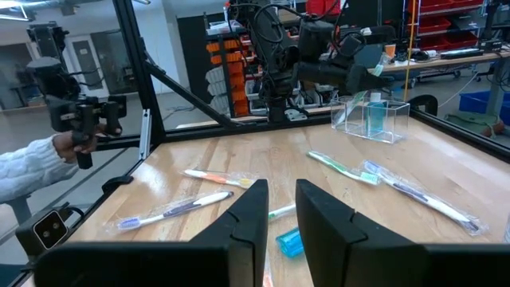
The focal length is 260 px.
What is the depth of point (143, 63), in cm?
68.2
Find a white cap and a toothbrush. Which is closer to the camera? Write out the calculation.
White cap: at (374, 95), depth ≈ 58.9 cm
Toothbrush: at (131, 223), depth ≈ 39.5 cm
Comparison: 39.5 < 58.9
Closer to the camera: toothbrush
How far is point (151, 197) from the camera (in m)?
0.472
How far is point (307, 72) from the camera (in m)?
0.586
